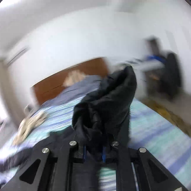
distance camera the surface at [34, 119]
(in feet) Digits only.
3.0

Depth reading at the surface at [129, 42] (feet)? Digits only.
6.0

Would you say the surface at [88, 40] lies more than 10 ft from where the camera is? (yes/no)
No.

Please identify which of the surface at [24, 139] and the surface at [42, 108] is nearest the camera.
surface at [24, 139]

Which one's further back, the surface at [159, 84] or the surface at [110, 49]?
surface at [110, 49]

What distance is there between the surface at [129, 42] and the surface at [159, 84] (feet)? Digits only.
4.0

